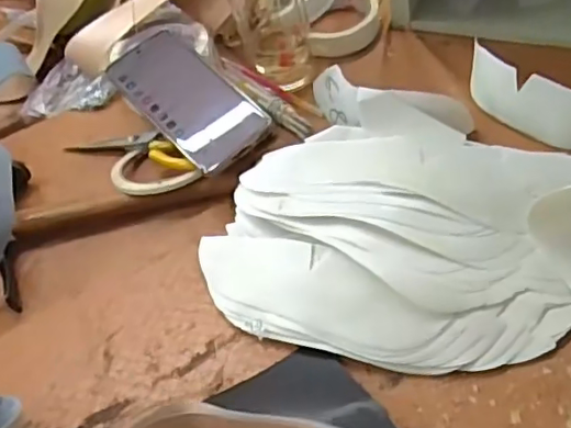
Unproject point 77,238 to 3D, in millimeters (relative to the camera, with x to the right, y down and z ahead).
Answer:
(-176, 21, 572)

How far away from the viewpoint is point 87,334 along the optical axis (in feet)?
1.68

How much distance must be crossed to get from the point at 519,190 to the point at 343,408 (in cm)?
21.5

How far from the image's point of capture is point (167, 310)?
1.662ft

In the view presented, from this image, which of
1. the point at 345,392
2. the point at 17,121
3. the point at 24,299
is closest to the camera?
the point at 345,392

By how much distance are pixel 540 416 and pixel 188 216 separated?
0.33 m

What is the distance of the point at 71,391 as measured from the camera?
1.578ft

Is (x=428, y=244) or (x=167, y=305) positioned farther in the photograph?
(x=167, y=305)

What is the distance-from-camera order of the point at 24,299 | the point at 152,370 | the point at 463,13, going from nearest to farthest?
the point at 152,370 → the point at 24,299 → the point at 463,13

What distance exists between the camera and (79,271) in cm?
55.2

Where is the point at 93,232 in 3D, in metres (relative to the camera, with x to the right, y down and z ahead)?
(-0.163, 0.015, 0.575)

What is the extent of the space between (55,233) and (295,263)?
0.741 feet

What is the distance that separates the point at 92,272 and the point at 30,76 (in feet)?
0.99

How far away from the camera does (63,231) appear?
0.57 metres

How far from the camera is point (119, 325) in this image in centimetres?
50.9

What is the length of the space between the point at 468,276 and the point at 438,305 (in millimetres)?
31

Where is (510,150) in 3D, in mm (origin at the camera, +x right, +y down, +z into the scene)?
(189, -53, 518)

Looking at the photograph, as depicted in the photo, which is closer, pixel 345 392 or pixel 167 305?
pixel 345 392

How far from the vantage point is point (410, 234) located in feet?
1.46

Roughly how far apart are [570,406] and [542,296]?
0.07m

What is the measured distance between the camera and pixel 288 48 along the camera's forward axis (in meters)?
0.63

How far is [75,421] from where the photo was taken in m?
0.47

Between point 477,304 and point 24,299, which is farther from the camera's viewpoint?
point 24,299
